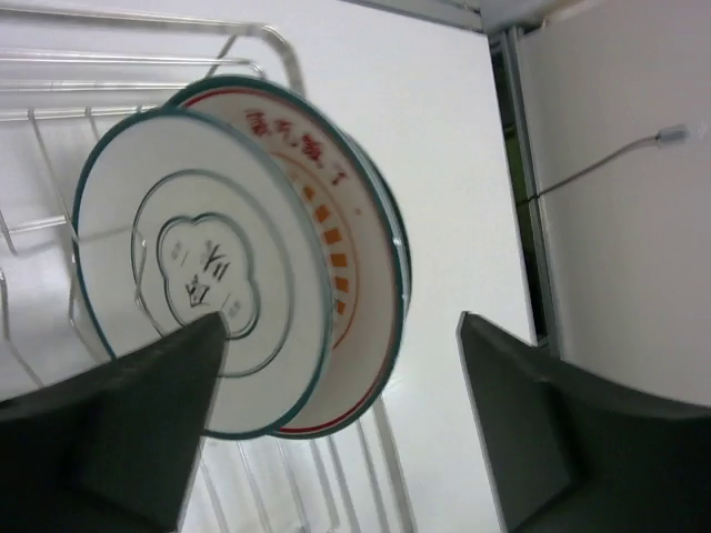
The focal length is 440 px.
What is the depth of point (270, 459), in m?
0.363
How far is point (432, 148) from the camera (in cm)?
52.1
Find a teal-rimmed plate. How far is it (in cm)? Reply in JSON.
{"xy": [220, 219], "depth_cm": 20.4}
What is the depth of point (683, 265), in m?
0.680
